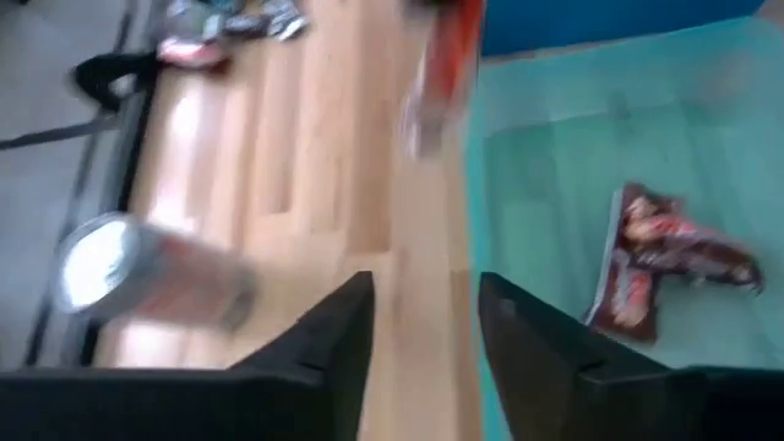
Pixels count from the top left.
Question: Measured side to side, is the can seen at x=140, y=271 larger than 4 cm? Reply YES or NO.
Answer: YES

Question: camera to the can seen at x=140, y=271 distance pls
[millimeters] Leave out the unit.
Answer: 227

